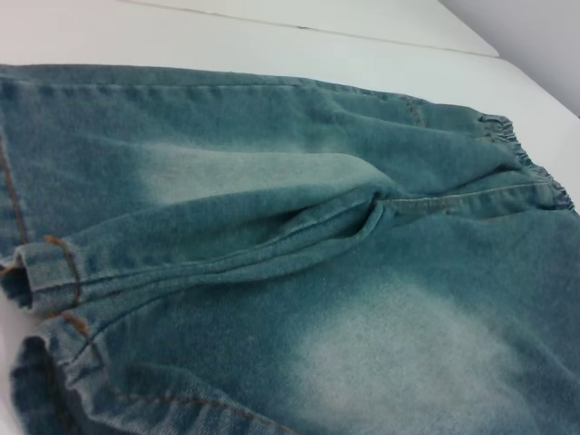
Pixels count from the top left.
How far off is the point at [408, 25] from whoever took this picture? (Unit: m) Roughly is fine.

0.77m

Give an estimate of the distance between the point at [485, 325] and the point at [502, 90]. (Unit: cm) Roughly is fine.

50cm

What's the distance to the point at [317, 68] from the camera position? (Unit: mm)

523mm

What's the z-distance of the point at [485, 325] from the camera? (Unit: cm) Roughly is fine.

34cm

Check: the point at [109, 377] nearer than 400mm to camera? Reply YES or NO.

YES

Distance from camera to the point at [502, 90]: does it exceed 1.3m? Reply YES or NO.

NO

